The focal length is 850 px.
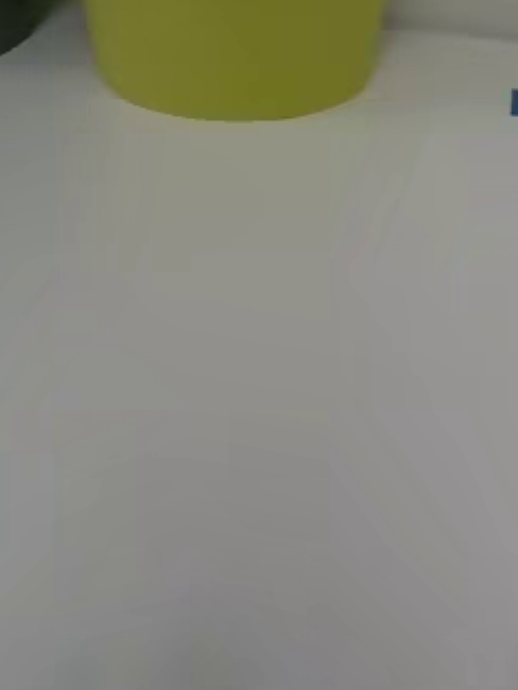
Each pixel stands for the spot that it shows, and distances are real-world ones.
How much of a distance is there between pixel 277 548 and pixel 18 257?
17.5 cm

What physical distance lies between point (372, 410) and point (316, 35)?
0.770 ft

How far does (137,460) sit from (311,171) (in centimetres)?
20.3

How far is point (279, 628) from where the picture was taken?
0.689ft

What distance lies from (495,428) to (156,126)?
0.255 metres

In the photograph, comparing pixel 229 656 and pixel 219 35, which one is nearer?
pixel 229 656

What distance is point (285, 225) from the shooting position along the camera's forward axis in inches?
14.52

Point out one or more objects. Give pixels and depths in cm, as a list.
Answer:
- white counter [273,432]: 26.7 cm

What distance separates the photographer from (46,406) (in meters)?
0.274

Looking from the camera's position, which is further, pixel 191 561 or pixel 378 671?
pixel 191 561

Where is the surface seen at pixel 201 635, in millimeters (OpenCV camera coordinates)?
(-14, 73, 209)

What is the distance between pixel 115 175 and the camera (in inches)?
15.75

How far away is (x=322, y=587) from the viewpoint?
221mm

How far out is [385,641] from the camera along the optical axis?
0.208 meters

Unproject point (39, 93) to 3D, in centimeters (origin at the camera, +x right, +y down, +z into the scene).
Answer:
(-11.7, -13.4, 47.1)

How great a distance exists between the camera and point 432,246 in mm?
359

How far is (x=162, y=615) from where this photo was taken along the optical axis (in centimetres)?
21.2

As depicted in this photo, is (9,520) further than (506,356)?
No
